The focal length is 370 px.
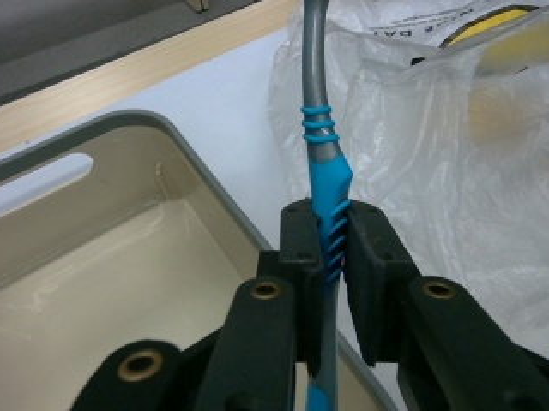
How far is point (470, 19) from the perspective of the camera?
339 millimetres

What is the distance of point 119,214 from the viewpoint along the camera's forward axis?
1.011ft

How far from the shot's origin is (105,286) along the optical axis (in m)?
0.280

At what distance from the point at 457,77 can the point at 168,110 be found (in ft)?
0.945

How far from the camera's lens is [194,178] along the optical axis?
0.251 metres

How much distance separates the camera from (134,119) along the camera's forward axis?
0.844 ft

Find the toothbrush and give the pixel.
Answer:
(316, 103)

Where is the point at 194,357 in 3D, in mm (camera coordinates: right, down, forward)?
(-13, 26, 64)

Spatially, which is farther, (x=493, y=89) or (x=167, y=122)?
(x=493, y=89)

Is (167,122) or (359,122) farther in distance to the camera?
(167,122)

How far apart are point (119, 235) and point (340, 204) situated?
259 millimetres

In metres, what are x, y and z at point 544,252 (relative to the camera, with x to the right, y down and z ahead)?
(0.212, 0.037, 0.277)

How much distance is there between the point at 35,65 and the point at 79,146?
163.5 cm

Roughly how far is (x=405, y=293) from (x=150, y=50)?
488mm

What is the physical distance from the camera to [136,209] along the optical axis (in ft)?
1.023

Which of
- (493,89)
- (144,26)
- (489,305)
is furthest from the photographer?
(144,26)

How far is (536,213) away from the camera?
0.294 meters

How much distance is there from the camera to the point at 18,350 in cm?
26.0
